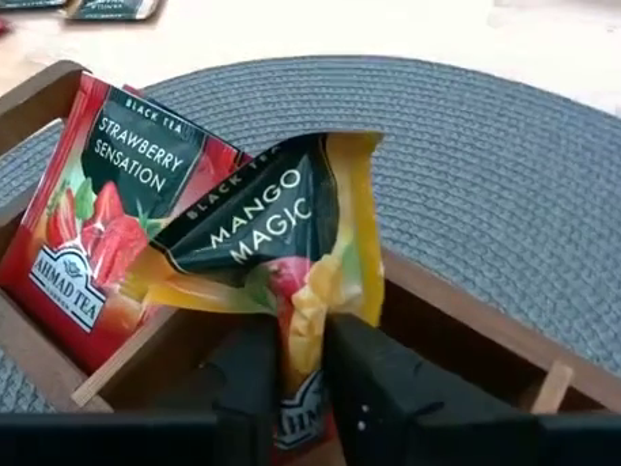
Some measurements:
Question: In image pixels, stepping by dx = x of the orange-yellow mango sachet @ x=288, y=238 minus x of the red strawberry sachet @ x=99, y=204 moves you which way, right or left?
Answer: Right.

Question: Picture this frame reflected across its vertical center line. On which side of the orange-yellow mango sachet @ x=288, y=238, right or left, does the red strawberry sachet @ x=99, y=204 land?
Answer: Right.

